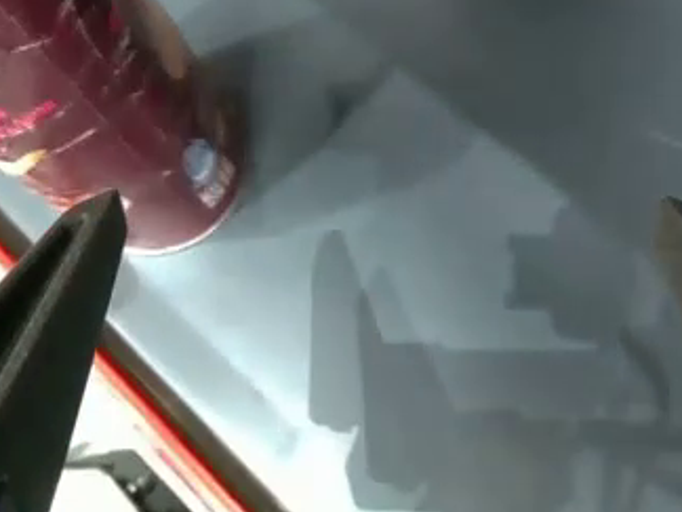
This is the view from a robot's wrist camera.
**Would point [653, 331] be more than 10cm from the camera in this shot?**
Yes.

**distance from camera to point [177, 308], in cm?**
25.6cm.

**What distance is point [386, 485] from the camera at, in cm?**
23.2cm.

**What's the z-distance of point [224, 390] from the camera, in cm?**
24.7cm.

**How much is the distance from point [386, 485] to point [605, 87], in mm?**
171mm.

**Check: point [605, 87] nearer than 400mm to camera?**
Yes.

